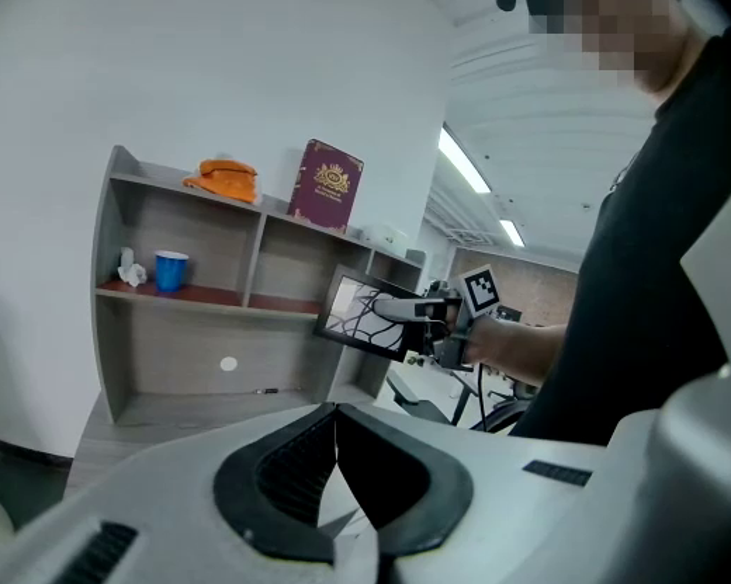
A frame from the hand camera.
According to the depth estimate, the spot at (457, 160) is 1.904 m from the camera.
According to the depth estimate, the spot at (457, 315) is 0.305 m from the camera.
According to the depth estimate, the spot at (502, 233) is 4.363 m from the camera.
